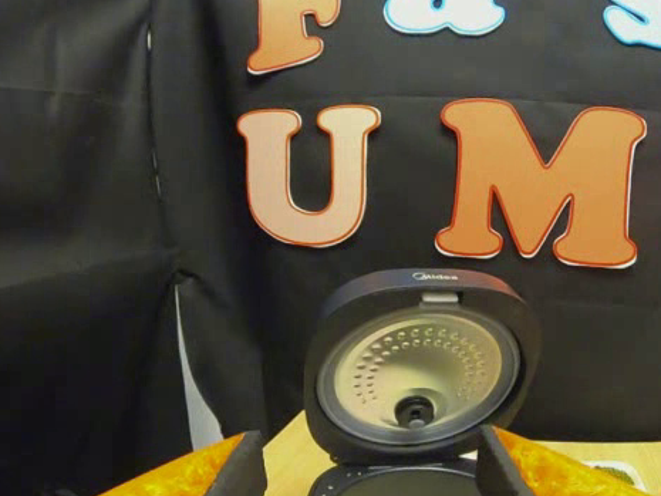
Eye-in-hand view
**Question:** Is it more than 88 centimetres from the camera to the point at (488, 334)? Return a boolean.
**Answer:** False

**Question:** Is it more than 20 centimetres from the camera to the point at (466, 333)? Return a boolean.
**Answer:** True

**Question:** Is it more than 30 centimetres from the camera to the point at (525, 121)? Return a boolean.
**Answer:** True

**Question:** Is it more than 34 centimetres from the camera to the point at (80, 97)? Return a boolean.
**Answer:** True

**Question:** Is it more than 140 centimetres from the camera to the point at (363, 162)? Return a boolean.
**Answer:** False

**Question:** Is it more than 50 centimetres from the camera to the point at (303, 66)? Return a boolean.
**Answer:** True

